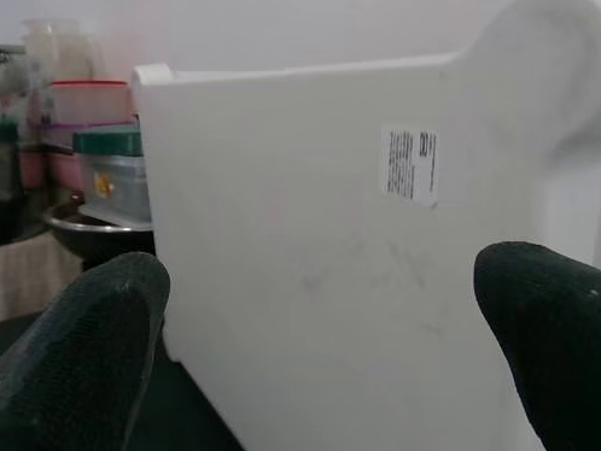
> How far apart, point to point, are the surface at [159, 309] and the surface at [525, 310]?
6.4 centimetres.
> Out of the surface at [395, 292] and the surface at [543, 104], which one is the farther away?
The surface at [395, 292].
> Is the surface at [582, 194] more than 21 centimetres from where the picture was taken? Return a boolean.
False
> Tell me how much more distant the surface at [404, 217] is than the surface at [159, 309].
9.9 centimetres.
